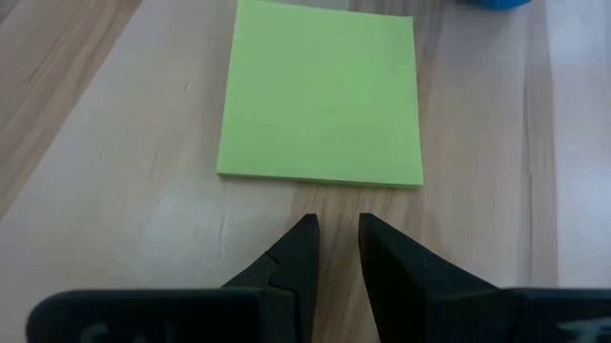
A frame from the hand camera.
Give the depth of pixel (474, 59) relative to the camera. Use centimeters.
15.6 cm
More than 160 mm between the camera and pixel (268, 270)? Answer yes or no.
no
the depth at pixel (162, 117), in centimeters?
12.6 cm
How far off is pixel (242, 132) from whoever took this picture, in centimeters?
11.9 cm
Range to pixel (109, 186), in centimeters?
11.6 cm
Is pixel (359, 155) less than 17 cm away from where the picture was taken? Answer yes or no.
yes
